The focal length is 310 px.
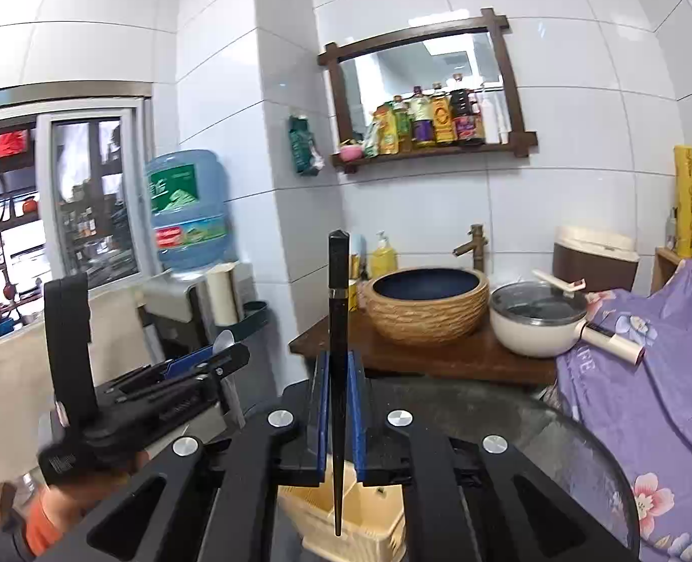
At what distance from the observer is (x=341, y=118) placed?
1.119 m

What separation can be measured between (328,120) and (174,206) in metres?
0.708

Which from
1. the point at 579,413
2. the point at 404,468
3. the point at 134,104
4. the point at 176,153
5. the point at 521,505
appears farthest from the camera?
the point at 134,104

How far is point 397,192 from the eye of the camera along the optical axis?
1141 millimetres

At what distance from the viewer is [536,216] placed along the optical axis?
3.012 feet

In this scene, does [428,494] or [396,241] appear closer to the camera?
[428,494]

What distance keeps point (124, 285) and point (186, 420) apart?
42.42 inches

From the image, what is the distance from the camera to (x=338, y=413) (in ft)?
0.379

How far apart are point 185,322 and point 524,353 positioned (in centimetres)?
94.7

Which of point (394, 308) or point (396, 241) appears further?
point (396, 241)

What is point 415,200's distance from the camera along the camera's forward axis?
43.94 inches

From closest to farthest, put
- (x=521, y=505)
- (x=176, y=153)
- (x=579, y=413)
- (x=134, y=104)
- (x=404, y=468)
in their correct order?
(x=521, y=505) → (x=404, y=468) → (x=579, y=413) → (x=176, y=153) → (x=134, y=104)

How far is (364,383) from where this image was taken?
9.8 cm

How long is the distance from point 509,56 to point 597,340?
0.958m

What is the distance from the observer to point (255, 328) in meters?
0.939

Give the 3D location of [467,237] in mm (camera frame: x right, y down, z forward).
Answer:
(443, -157, 1062)

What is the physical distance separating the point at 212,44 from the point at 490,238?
1287mm

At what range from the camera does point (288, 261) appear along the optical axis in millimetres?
981

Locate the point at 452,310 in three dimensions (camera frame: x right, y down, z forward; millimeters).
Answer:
(270, 75, 757)

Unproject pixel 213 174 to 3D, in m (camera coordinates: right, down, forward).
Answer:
(-0.431, -0.346, 0.905)

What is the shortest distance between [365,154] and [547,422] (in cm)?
100.2

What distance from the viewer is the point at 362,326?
102.8cm

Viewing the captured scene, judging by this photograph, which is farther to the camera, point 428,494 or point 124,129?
point 124,129
